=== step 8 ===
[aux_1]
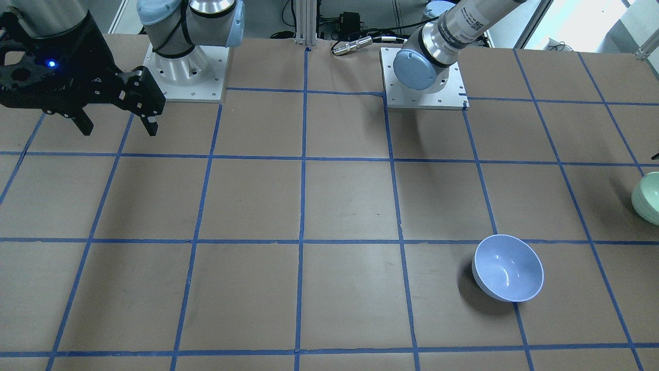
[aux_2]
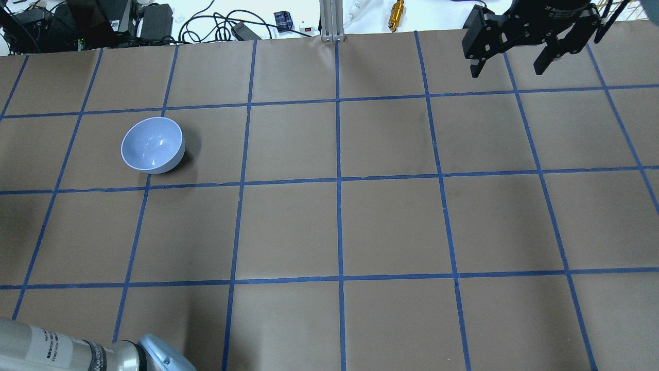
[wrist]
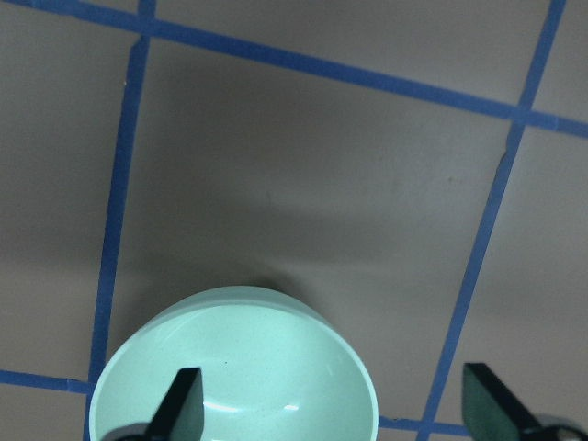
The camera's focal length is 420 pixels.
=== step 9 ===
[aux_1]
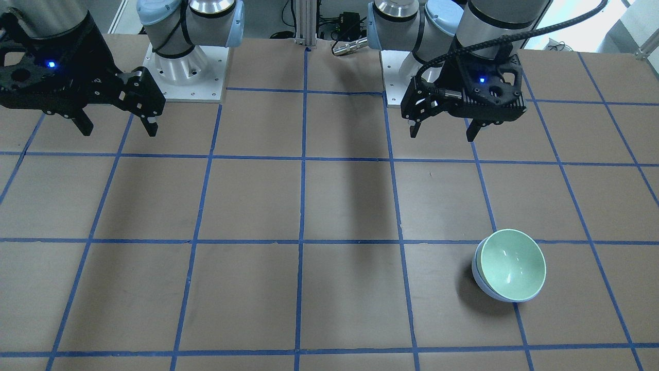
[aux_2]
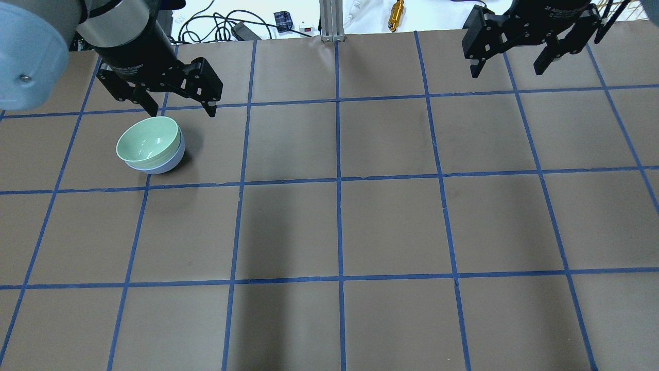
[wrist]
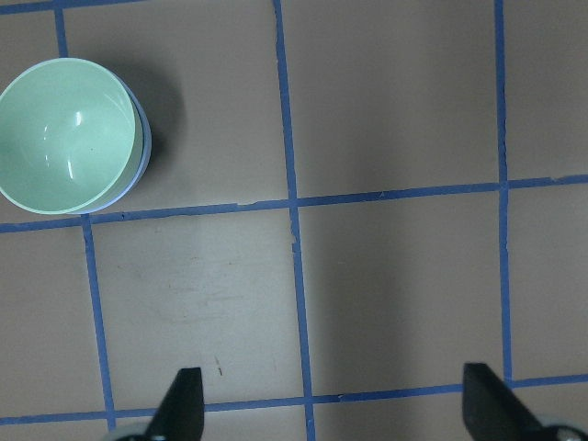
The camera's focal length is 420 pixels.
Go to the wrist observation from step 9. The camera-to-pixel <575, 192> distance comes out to 19.0 inches.
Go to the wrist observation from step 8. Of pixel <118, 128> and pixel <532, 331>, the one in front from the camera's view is pixel <118, 128>.
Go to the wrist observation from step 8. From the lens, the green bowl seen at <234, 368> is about 10.6 inches away.
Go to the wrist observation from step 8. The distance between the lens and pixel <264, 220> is 10.0 inches.
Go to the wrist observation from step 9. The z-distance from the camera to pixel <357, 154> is 18.9 inches.
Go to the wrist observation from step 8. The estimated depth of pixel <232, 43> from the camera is 9.0 inches.
